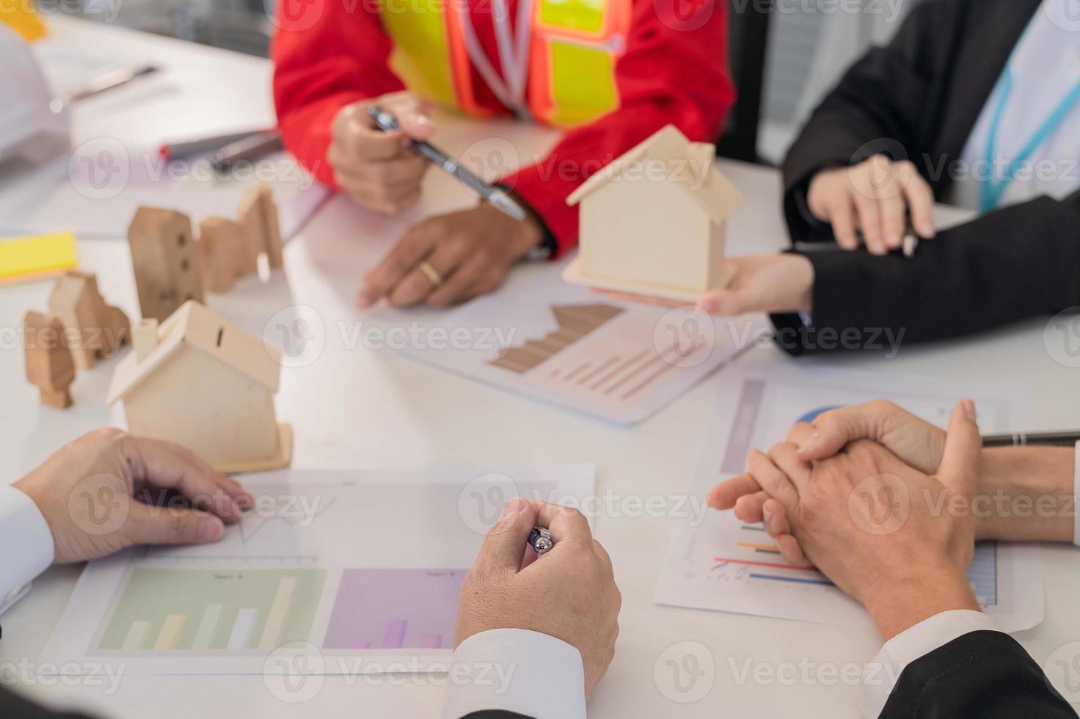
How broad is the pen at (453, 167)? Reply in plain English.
Just about 10 mm.
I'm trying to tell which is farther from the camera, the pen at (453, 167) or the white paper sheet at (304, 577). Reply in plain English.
Looks like the pen.
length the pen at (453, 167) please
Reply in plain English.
close to 138 mm
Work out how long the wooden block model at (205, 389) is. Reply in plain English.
It's 116 mm long.
